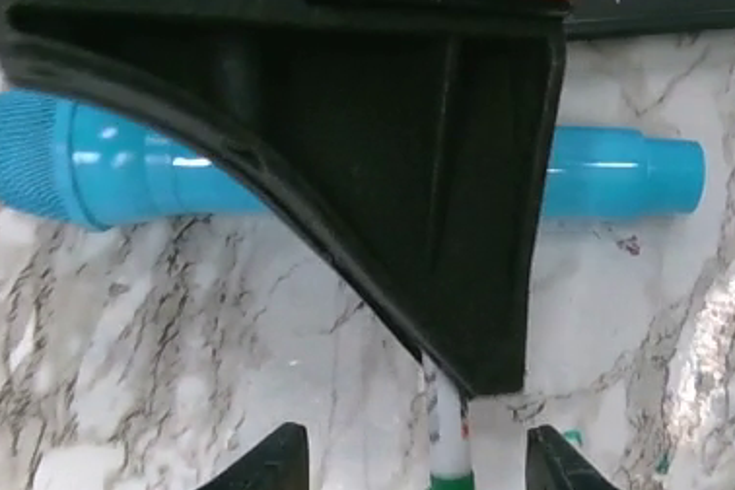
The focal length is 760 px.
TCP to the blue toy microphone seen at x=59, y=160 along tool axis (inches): 4.4
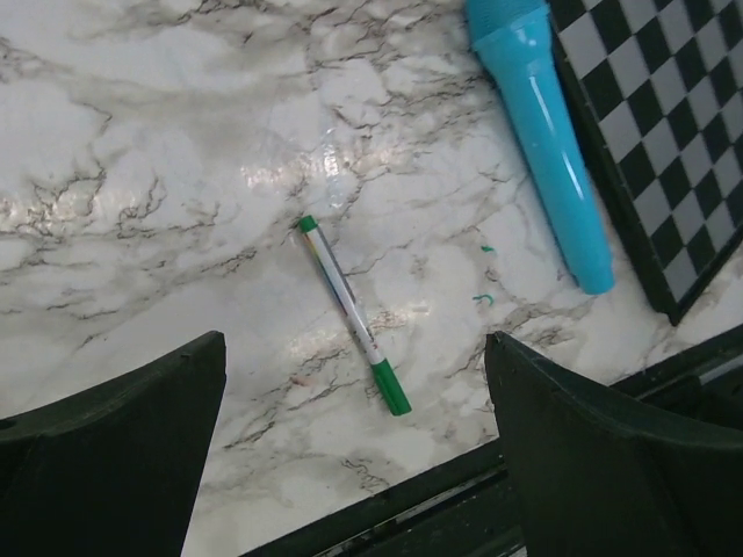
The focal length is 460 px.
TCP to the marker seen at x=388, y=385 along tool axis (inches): 2.1
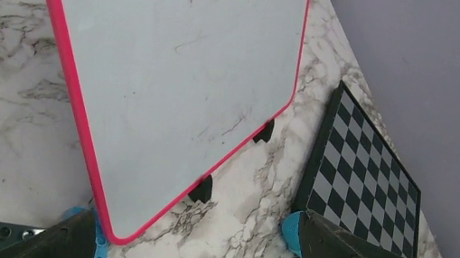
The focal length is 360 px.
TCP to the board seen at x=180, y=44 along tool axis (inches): 6.3
